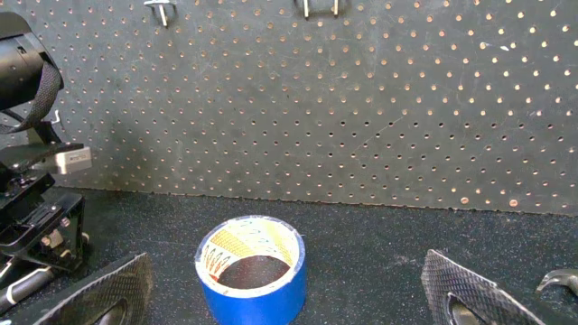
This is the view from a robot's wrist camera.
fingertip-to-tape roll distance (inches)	8
